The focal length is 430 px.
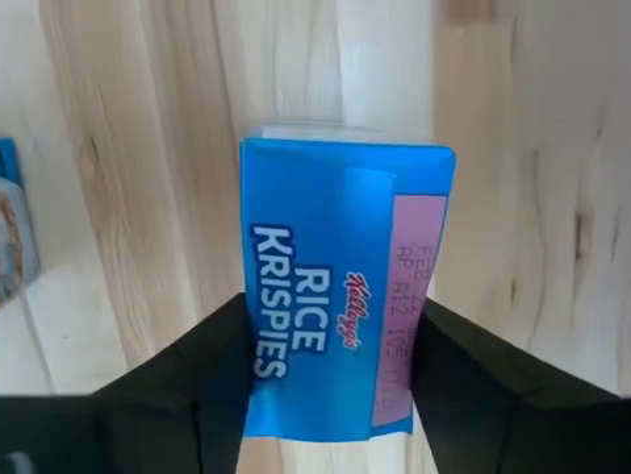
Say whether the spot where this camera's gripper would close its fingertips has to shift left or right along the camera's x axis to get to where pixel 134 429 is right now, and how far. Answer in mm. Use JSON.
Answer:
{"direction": "left", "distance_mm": 21}

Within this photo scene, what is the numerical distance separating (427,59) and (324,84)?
0.050 m

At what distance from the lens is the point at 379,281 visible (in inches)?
3.52

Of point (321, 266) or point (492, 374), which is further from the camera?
point (321, 266)

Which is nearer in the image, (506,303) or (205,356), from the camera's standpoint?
(205,356)

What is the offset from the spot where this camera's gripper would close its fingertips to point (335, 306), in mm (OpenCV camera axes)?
(1, -5, -20)

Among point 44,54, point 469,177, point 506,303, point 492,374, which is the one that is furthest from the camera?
point 506,303

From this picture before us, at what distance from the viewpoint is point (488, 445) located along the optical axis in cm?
6.7

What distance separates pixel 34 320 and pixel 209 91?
15.4 centimetres

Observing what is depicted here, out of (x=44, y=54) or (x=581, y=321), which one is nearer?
(x=44, y=54)

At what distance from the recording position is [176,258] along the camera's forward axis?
0.712ft

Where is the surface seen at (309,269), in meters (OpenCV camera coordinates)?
(-0.001, 0.007, 0.087)

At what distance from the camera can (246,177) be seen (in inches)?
3.30

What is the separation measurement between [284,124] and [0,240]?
0.138m

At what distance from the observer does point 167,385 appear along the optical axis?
59mm

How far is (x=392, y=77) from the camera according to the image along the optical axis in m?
0.204

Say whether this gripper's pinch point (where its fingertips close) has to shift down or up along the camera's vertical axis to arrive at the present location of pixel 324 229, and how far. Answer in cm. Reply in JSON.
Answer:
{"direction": "up", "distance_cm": 2.1}

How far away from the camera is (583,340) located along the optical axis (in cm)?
25.9

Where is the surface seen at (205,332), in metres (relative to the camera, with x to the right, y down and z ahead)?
(-0.021, 0.018, 0.079)

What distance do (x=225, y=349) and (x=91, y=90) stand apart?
17.0 cm

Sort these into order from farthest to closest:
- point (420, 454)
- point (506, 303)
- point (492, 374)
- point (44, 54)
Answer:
point (420, 454)
point (506, 303)
point (44, 54)
point (492, 374)

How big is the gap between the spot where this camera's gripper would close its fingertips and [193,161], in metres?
0.127

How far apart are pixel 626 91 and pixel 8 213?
0.988 feet

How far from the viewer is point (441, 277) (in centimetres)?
23.7

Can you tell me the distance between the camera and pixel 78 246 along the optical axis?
209mm

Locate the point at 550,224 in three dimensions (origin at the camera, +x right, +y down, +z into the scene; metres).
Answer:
(0.125, -0.007, 0.235)
